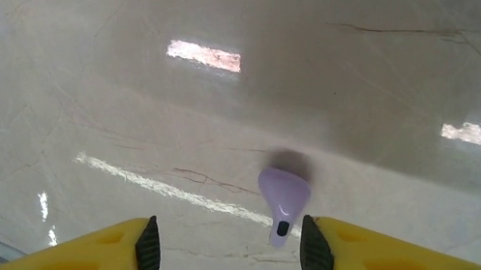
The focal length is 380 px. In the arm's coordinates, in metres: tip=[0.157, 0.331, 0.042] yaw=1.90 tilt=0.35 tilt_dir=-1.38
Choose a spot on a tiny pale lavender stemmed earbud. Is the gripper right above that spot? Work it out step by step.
Tiny pale lavender stemmed earbud: at (286, 193)
Spot straight below the gripper: (263, 165)
Error right in the image ≈ 0.008 m
Error up in the image ≈ -0.006 m
Image right, in the arm's axes = (cos(yaw), sin(yaw)) = (cos(1.90), sin(1.90)) = (-0.323, 0.946)
Image up, in the arm's axes = (-sin(yaw), cos(yaw)) = (-0.946, -0.323)
Move = error right · image right + error up · image up = 0.008 · (-0.323, 0.946) + (-0.006) · (-0.946, -0.323) = (0.003, 0.010) m
Target = tip + move = (0.157, 0.331) + (0.003, 0.010) = (0.160, 0.341) m
Distance to move = √(0.003² + 0.010²) = 0.010 m
Lined up (within 0.02 m)? 0.010 < 0.02, so yes
